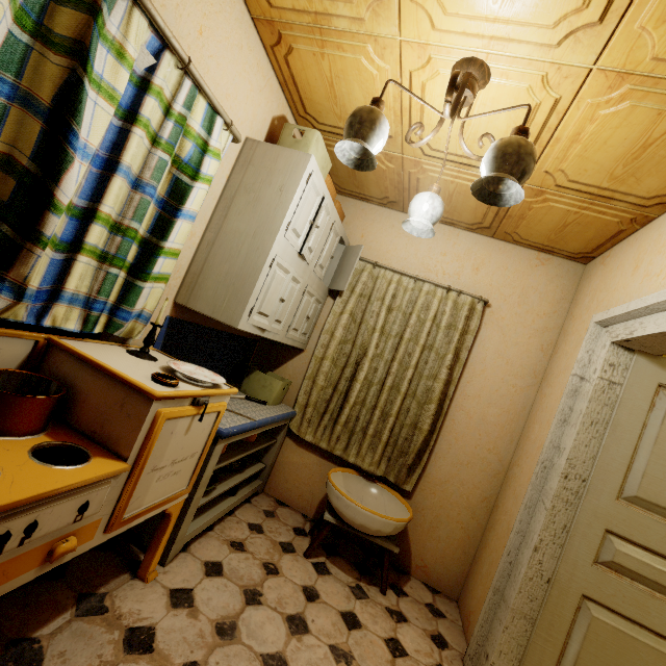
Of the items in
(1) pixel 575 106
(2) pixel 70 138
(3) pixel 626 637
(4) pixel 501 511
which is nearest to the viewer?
(2) pixel 70 138

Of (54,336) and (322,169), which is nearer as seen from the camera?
(54,336)

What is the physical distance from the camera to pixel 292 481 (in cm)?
305

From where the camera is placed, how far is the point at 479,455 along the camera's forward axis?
9.02ft

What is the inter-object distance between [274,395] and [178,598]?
4.69 ft

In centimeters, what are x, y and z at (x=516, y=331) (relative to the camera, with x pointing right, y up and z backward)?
(156, 1, -282)

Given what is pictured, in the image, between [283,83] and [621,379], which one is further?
[283,83]

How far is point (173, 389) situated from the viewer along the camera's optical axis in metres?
1.37

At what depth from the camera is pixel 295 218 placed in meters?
2.03

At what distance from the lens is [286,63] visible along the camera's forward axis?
200cm

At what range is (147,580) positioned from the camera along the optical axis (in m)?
1.69

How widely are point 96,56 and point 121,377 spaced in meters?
1.13

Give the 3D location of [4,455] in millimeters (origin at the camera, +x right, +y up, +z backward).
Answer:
(-997, -371, -1011)

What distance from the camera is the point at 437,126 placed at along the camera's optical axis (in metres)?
1.63

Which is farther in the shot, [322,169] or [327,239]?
[327,239]

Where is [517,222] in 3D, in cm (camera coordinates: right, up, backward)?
(144, 86, -259)

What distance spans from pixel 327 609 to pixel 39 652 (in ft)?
4.57

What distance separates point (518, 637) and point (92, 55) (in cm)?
327

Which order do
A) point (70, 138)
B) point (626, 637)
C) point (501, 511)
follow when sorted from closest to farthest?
point (70, 138), point (626, 637), point (501, 511)

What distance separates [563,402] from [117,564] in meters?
2.70

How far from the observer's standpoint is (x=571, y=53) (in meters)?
1.34

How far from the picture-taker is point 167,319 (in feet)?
6.66

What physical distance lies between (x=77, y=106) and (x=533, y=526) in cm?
291
